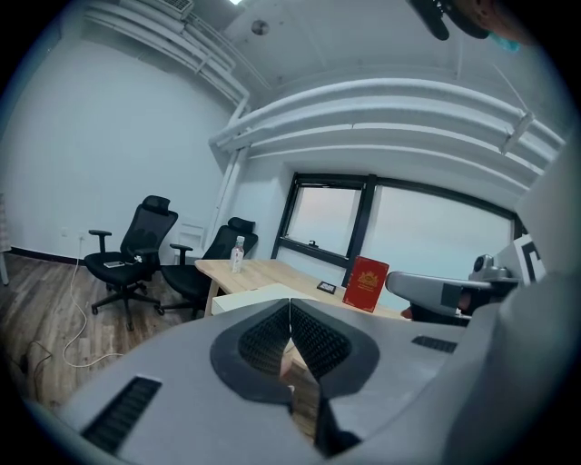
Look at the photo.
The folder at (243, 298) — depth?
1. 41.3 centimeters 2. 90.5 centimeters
1
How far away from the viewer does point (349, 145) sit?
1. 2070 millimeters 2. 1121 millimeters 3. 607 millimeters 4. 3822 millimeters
2
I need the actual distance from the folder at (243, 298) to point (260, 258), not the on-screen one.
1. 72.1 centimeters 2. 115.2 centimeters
2
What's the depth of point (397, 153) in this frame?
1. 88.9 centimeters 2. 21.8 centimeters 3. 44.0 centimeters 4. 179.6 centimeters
1
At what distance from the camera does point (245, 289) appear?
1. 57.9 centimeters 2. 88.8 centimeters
1
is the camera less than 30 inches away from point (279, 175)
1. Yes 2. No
2
